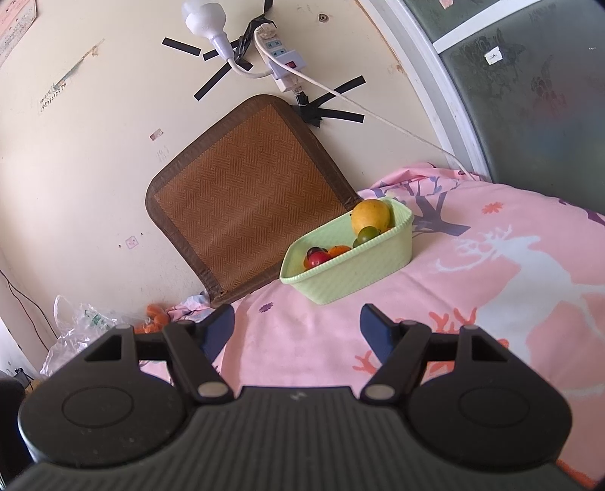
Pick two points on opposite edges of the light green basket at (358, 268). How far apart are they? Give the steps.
True span ≈ 15.4 cm
Edge pixels: (287, 284), (411, 222)
Apparent span = √((411 − 287)² + (284 − 222)²) = 139 px
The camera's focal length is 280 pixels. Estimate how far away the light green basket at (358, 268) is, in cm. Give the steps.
Distance from the camera = focal length × true span / apparent span = 280 × 15.4 / 139 = 31.0 cm
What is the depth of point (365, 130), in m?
0.564
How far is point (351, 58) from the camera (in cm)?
51.8
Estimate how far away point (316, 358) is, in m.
0.251
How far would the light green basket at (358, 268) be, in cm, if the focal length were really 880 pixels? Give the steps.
Distance from the camera = focal length × true span / apparent span = 880 × 15.4 / 139 = 97.5 cm
